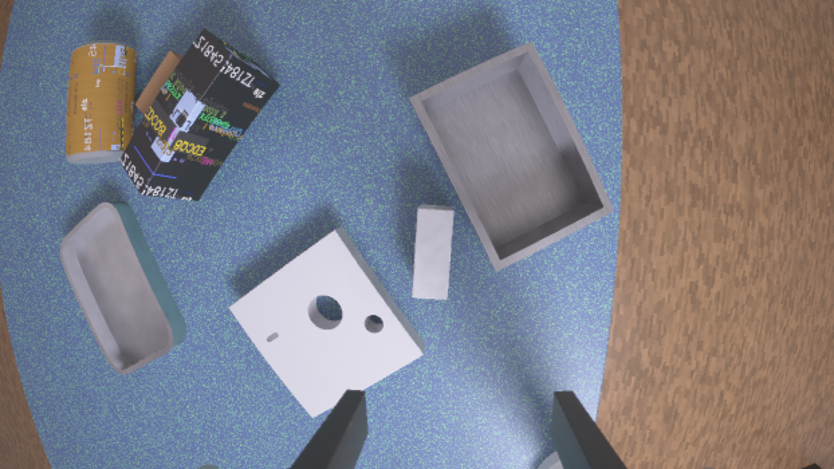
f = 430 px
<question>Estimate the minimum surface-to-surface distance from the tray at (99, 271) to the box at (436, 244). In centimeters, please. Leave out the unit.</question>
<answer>24.3</answer>
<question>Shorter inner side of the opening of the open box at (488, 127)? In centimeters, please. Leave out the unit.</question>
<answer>8.6</answer>
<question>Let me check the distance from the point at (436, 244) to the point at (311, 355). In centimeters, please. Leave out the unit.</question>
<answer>15.0</answer>
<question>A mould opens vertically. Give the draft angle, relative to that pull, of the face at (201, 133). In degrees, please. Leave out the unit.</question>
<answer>11</answer>
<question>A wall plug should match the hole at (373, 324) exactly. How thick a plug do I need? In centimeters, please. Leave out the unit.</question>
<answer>1.6</answer>
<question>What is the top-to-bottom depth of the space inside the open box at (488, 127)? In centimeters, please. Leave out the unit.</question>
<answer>5.0</answer>
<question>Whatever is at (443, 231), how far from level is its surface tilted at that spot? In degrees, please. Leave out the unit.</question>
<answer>0</answer>
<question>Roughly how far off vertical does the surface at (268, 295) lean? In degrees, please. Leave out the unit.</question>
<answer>90</answer>
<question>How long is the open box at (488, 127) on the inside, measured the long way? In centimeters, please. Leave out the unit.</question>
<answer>12.6</answer>
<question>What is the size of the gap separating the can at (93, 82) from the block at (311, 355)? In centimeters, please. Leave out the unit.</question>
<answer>17.6</answer>
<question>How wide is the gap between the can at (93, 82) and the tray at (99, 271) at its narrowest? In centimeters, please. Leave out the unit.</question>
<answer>4.1</answer>
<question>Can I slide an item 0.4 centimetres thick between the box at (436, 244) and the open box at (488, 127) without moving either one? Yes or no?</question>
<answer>Yes.</answer>
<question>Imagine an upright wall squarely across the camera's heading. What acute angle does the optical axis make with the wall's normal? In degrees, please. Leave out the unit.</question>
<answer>81</answer>
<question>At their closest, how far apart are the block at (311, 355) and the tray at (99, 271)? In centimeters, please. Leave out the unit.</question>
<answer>7.5</answer>
